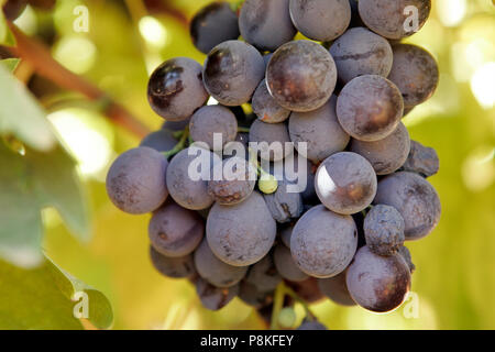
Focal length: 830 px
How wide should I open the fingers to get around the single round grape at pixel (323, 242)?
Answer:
15 millimeters
